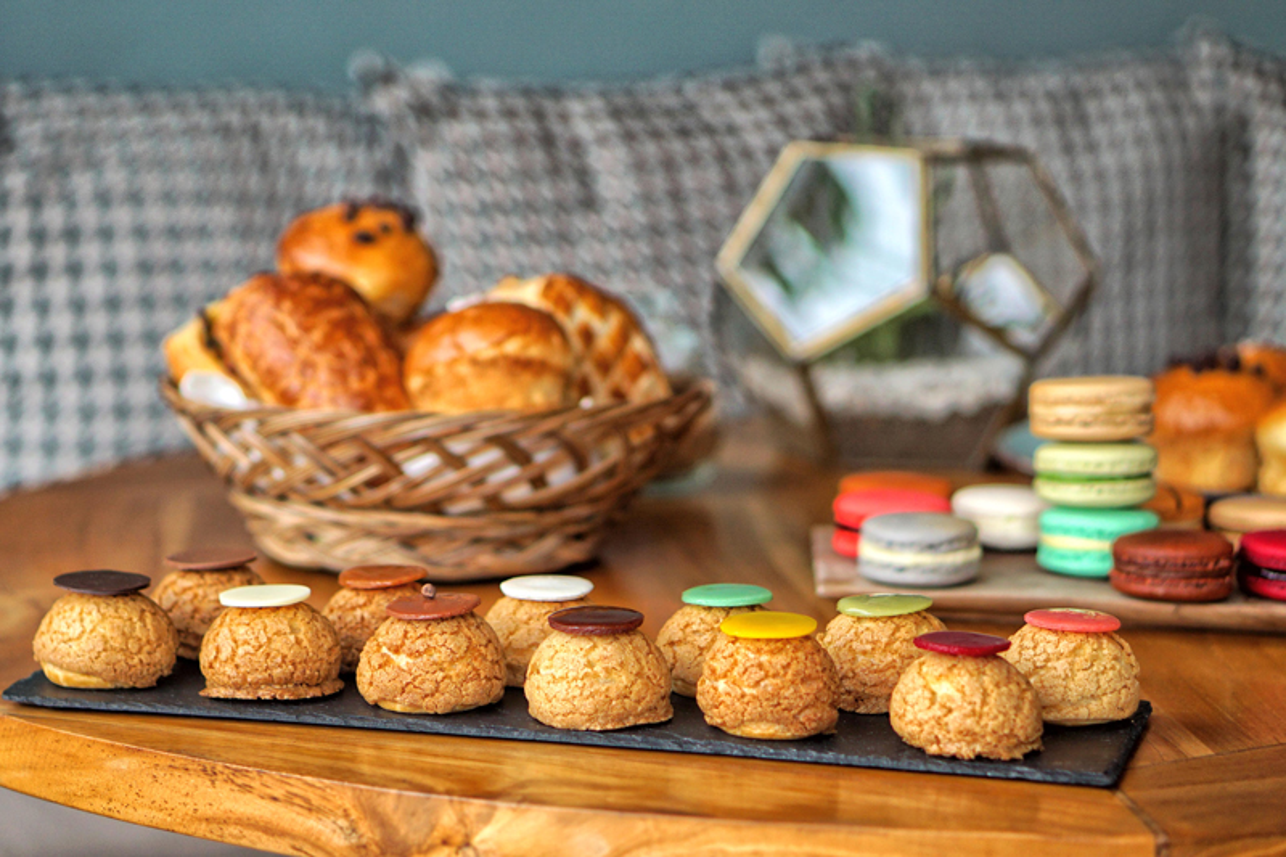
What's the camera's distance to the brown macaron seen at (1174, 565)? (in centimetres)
68.4 centimetres

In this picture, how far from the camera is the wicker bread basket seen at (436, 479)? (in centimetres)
73.2 centimetres

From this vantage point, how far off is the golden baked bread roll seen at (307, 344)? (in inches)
30.5 inches

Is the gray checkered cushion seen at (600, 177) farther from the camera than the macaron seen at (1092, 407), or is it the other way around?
the gray checkered cushion

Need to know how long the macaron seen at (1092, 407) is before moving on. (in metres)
0.047 metres

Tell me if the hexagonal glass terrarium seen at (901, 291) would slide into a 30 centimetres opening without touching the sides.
yes

